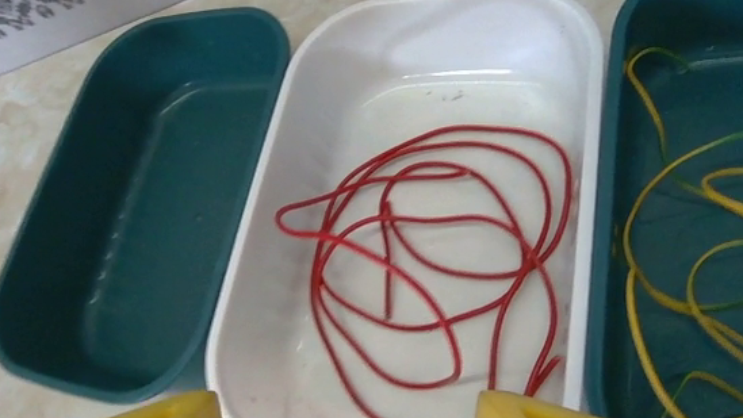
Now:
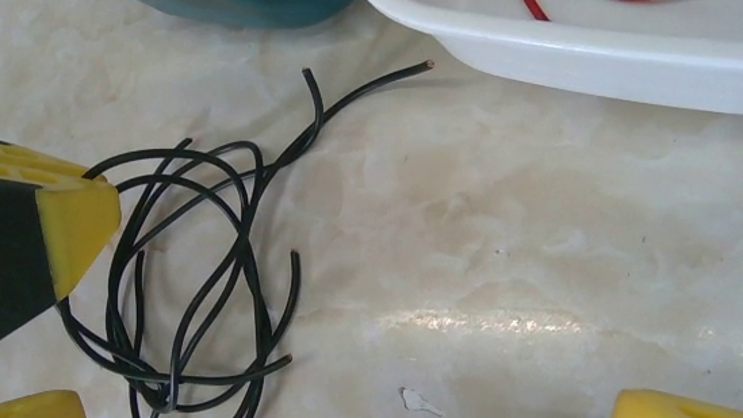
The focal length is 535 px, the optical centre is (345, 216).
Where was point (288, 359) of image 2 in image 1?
out of view
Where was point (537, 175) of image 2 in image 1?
out of view
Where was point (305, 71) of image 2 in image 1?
out of view
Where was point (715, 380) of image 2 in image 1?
out of view
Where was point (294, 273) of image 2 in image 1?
out of view
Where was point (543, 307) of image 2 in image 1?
out of view
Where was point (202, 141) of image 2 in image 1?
out of view
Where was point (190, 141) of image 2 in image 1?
out of view
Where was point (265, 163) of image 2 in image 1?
out of view
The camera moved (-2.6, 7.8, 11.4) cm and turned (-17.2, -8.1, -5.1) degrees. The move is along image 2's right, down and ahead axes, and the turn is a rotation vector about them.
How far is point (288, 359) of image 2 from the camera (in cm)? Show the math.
In image 1: out of view, so can't triangulate
Depth by eye: about 20.7 cm
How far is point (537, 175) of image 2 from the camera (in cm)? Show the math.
In image 1: out of view, so can't triangulate
Depth by eye: about 17.8 cm
